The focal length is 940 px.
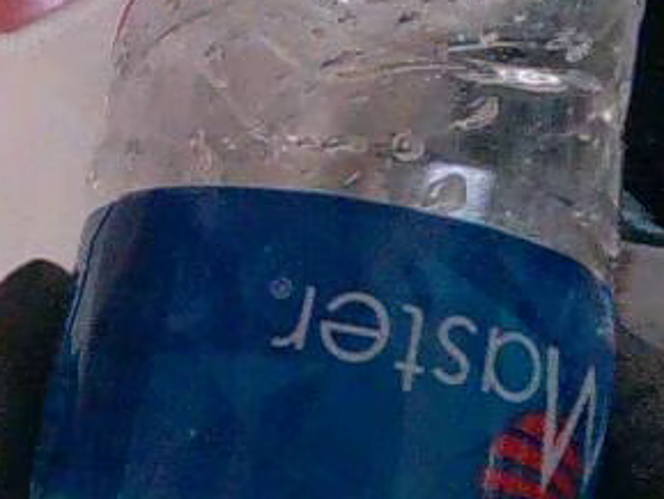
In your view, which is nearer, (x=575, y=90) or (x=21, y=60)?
(x=575, y=90)

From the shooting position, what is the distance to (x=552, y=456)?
0.230 ft

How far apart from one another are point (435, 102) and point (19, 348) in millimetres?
42

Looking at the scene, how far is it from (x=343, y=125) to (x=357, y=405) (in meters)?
0.025

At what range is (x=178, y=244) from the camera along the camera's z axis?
0.230 feet

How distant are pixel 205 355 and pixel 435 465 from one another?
0.018m

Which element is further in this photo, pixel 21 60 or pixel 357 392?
pixel 21 60

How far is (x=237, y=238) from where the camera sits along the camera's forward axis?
2.69 inches

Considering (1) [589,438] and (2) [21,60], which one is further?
(2) [21,60]

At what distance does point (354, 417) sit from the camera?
0.065 meters

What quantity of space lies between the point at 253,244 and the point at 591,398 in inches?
1.11

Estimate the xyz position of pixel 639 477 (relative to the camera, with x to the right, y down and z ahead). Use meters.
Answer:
(0.023, 0.017, 0.075)

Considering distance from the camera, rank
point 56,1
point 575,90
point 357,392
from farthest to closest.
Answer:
point 56,1, point 575,90, point 357,392

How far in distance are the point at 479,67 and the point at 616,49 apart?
19 millimetres

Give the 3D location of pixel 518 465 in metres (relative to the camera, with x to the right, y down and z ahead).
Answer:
(0.013, 0.015, 0.068)

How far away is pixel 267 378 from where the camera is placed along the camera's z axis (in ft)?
0.212

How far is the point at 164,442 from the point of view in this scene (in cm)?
6.5

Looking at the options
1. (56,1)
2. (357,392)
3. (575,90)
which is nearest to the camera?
(357,392)

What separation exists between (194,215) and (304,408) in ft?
0.056

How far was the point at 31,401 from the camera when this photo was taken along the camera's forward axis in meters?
0.074

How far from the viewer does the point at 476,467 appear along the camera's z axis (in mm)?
67

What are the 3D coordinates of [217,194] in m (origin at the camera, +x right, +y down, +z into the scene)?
(-0.009, -0.004, 0.071)

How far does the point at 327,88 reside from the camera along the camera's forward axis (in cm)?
8.2
